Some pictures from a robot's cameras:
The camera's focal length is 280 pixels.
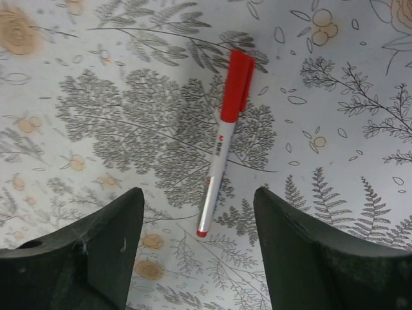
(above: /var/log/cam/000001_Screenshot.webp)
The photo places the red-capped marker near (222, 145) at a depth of 7.3 inches.
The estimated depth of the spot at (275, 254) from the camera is 4.1 inches.
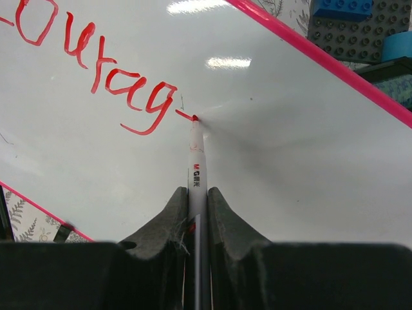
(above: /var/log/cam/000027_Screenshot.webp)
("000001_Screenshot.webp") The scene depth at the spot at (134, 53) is 6.8 inches.
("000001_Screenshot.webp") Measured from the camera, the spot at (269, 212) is 4.4 inches away.
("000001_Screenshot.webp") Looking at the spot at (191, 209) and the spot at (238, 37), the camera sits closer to the spot at (238, 37).
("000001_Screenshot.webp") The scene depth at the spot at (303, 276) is 3.0 inches.
